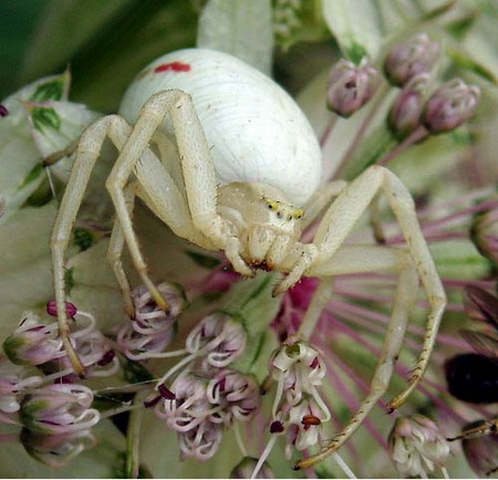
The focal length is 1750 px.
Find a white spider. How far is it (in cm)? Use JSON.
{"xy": [247, 198], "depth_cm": 6.8}
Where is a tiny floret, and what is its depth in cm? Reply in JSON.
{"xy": [351, 86], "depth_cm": 7.4}
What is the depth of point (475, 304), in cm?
7.2
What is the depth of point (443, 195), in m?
0.084
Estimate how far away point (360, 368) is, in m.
0.075
